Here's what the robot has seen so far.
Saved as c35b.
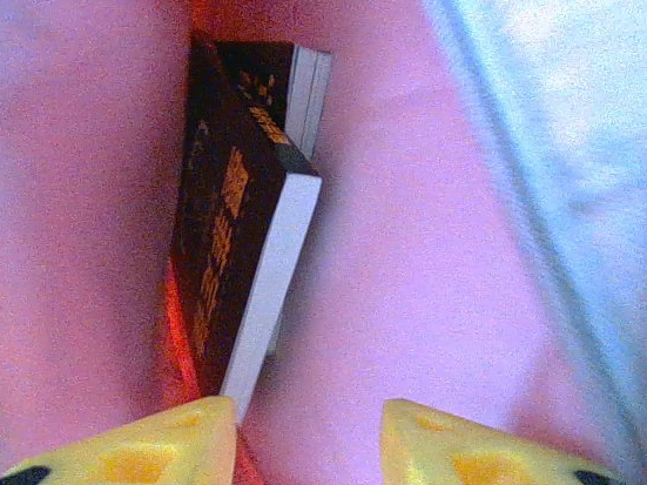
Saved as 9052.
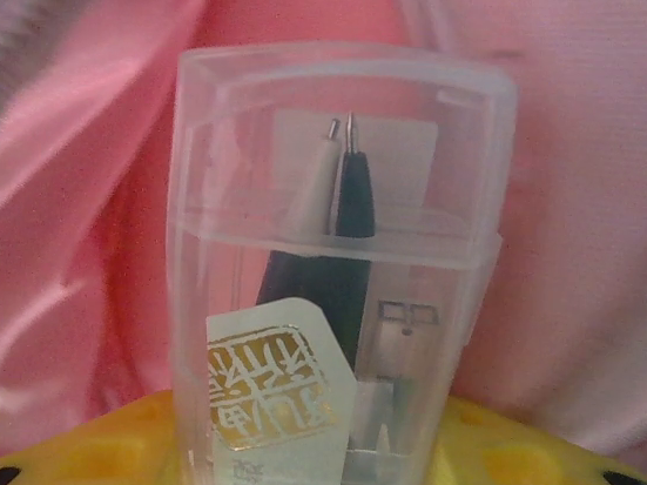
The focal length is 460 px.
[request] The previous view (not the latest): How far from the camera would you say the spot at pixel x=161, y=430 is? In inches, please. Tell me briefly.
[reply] It's 2.9 inches away.
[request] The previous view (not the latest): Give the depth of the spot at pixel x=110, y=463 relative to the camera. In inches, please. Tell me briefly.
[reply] Looks like 2.6 inches.
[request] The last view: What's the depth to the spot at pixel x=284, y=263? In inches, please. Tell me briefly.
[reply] It's roughly 2.4 inches from the lens.
